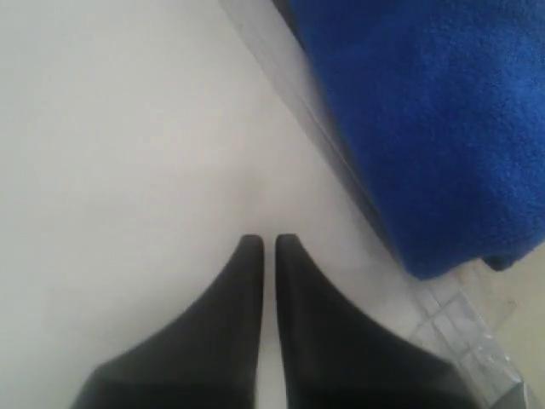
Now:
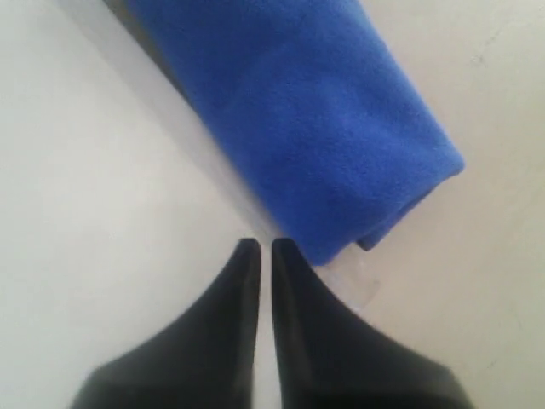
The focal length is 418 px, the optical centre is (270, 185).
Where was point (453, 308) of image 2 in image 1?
out of view
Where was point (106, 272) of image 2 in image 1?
[179, 264]
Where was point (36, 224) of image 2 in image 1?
[98, 198]
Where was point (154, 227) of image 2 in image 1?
[239, 213]
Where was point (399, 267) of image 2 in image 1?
[539, 290]
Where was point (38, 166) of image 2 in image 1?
[105, 126]
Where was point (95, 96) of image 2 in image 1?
[178, 43]
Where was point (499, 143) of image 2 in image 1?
out of view
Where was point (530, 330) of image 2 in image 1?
out of view
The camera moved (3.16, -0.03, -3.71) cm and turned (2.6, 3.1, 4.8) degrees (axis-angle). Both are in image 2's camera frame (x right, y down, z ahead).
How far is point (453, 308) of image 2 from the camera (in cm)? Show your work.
In image 1: out of view, so can't triangulate
Depth by eye ≈ 19.3 cm
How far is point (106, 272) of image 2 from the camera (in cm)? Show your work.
In image 1: (179, 264)
Lens distortion: small
Without the rotation = (179, 264) rotated by (-2.6, -3.1, -4.8) degrees = (162, 293)
Disparity in x = 162 - 106 = 56 px
Pixels from centre = 162 - 270 = -108 px
Depth = (focal length × move right - pixels from centre × move ahead) / disparity = (418 × 3.16 - (-108) × (-3.71)) / 56 = (1320.88 - 400.68) / 56 = 920.2 / 56 = 16.4 cm
